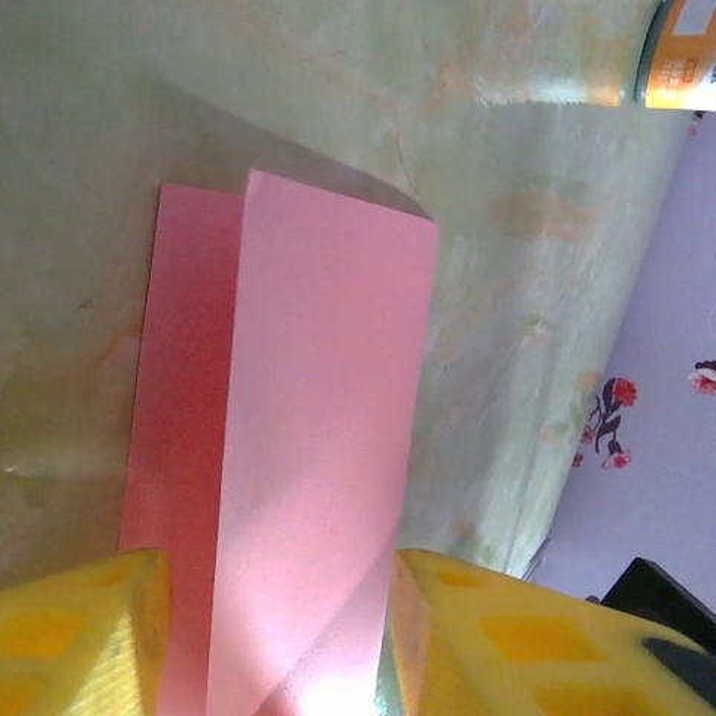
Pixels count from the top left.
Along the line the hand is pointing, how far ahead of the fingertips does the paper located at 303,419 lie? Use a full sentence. The along-axis distance from the fingertips to the paper located at 303,419 works out to 1.3 cm.
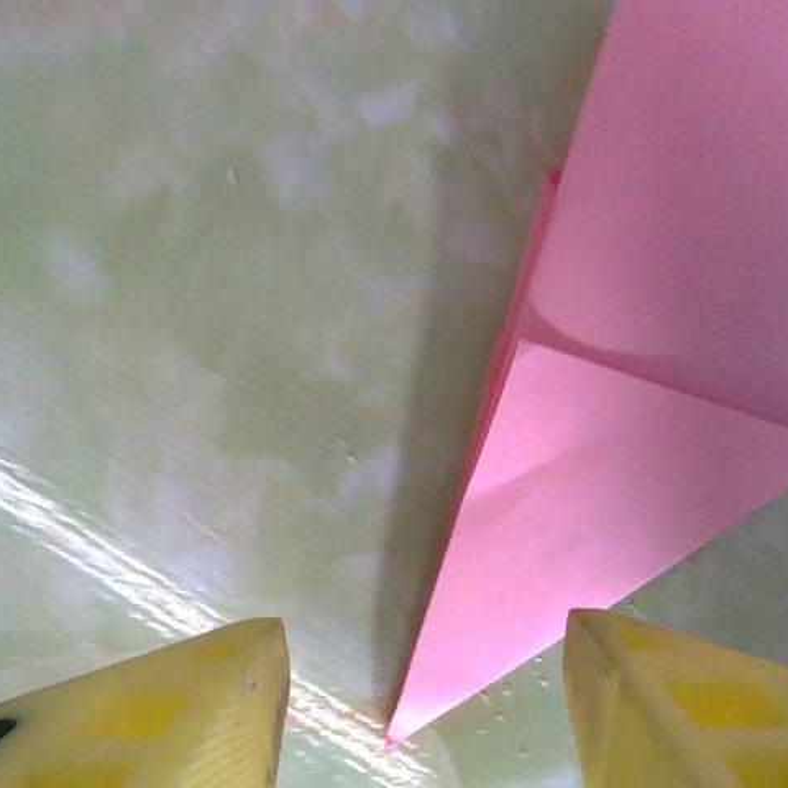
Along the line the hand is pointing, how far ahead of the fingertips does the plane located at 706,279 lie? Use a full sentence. The along-axis distance from the fingertips to the plane located at 706,279 works out to 8.5 cm.
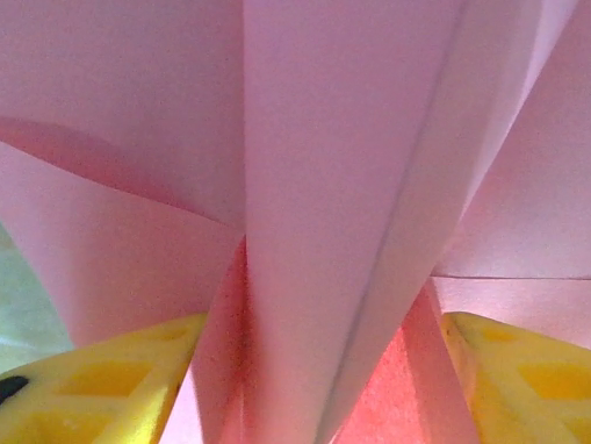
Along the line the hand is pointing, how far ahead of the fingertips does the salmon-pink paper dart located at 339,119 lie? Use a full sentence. The along-axis distance from the fingertips to the salmon-pink paper dart located at 339,119 works out to 0.9 cm.
